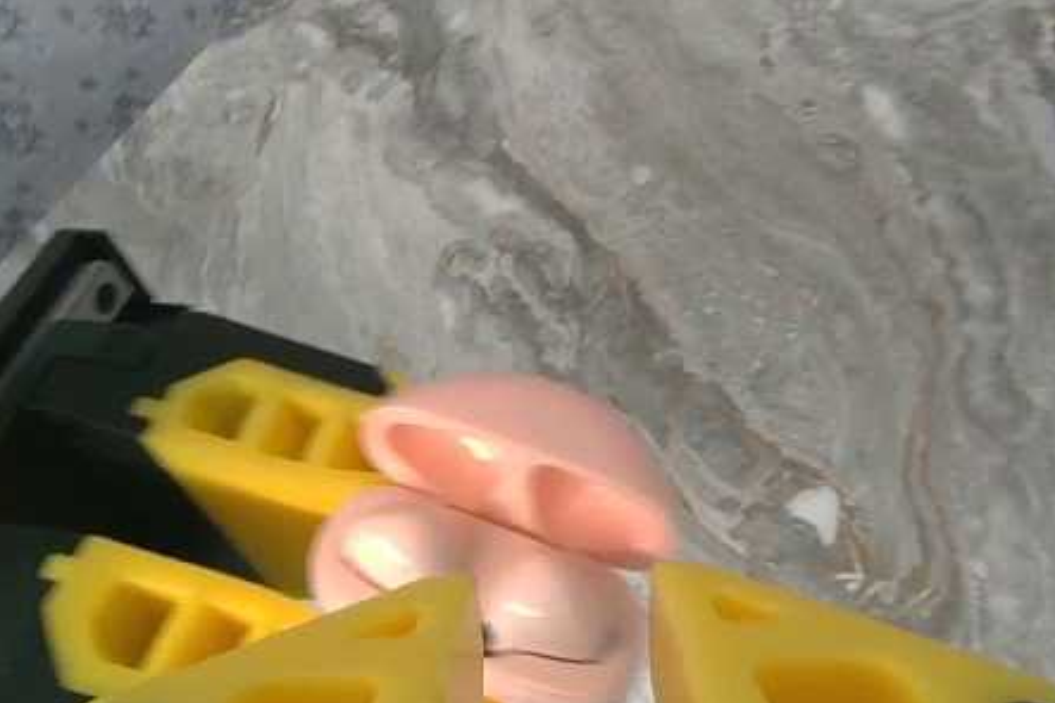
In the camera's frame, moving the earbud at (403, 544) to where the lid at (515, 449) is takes 1.5cm to the right, 1.3cm up and 0.0cm forward.
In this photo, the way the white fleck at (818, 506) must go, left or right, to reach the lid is left.
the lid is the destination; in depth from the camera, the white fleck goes closer
